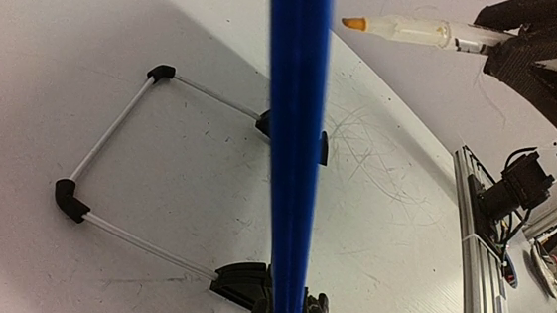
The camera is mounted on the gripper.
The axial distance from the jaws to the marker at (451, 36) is 0.043 m.
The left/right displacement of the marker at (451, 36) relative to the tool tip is 0.053 m right.
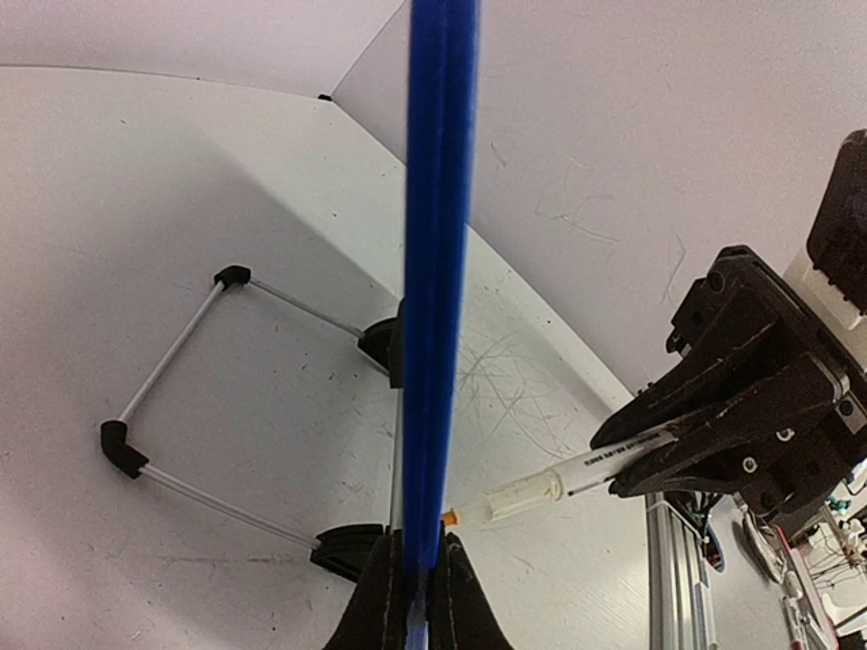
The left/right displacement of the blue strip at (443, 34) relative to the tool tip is 0.002 m right.
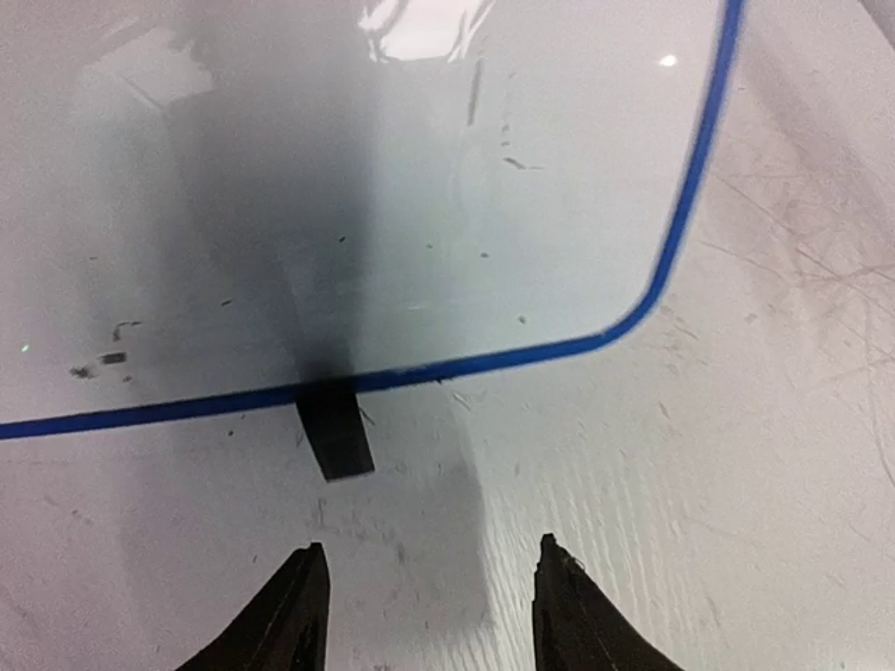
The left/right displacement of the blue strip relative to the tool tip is 0.056 m left.
